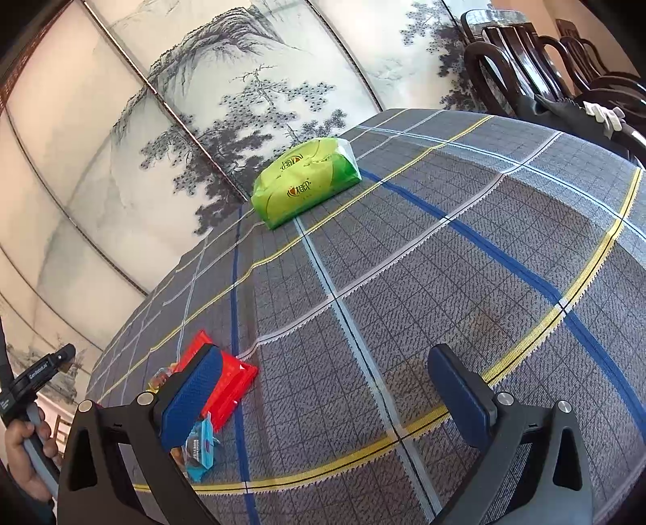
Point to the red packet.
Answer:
[225,380]

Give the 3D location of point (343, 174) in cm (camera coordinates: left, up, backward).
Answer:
(-2.2, 11.4, -27.0)

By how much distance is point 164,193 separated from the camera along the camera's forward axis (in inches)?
22.14

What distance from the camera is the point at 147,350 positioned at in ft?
1.074

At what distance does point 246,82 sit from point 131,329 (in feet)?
2.306

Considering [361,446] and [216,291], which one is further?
[216,291]

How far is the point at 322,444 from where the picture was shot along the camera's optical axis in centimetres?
11.1

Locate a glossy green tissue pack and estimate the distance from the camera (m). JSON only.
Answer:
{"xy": [306, 182], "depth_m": 0.274}

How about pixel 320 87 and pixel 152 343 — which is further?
pixel 320 87

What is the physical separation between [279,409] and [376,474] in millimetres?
76

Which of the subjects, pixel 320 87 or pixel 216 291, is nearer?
pixel 216 291

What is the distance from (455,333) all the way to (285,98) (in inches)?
26.60

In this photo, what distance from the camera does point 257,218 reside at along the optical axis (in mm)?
390

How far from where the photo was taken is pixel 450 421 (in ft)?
0.286

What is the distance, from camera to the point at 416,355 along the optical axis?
12.0cm

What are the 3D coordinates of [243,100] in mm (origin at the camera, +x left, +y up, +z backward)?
(208, 447, -503)

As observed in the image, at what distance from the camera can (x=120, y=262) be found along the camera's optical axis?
61.9cm

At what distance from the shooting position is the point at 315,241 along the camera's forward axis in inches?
9.71

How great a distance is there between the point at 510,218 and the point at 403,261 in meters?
0.086
